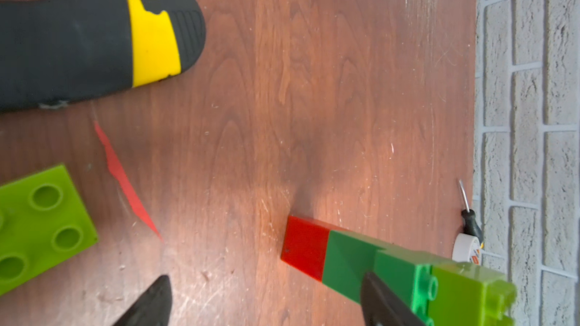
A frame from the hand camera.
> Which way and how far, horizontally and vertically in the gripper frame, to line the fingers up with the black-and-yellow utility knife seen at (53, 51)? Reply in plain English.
Aligning the claw with the black-and-yellow utility knife seen at (53, 51) in the tool frame takes 7.9 centimeters to the left and 7.5 centimeters up.
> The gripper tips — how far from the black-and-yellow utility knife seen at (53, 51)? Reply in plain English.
Straight-line range from the fingertips to the black-and-yellow utility knife seen at (53, 51): 11.4 centimeters.
